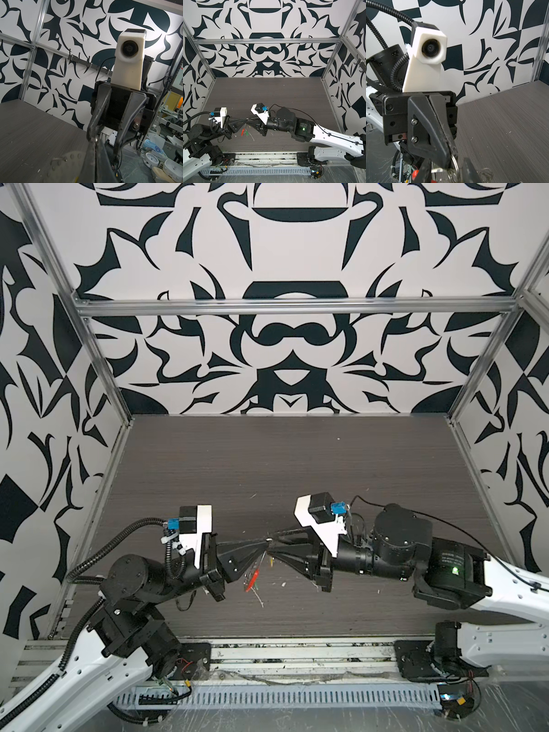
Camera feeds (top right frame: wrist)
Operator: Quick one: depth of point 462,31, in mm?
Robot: 590 mm
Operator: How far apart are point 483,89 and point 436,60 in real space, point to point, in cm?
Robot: 68.3 cm
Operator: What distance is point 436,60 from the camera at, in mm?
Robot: 147 mm
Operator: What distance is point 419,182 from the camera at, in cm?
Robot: 6.9 cm
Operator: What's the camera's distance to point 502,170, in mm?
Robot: 433 mm
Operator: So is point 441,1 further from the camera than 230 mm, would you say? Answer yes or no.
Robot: yes
